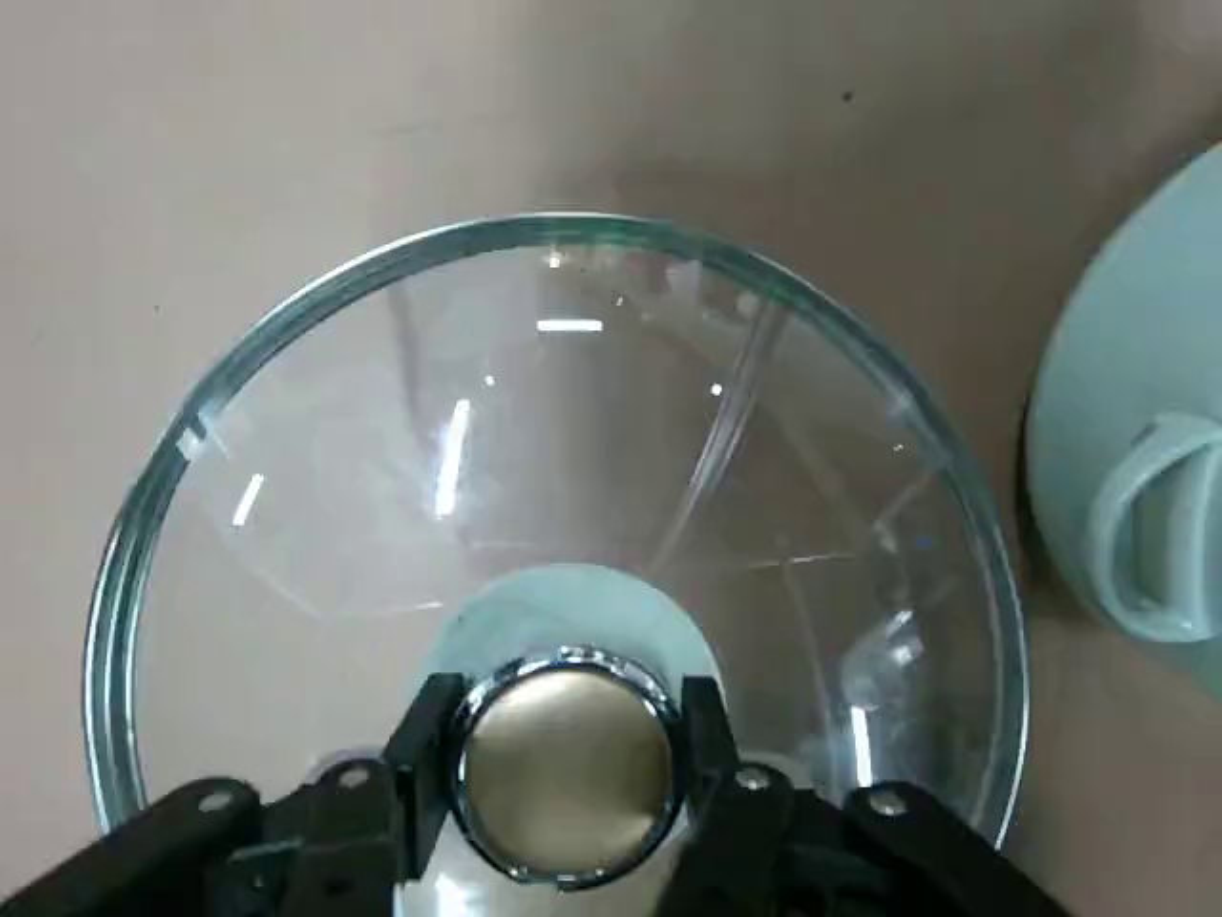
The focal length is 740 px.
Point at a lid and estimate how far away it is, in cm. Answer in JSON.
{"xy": [569, 459], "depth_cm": 28.2}
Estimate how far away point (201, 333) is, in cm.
31.2
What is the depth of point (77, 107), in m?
0.286
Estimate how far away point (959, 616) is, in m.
0.211
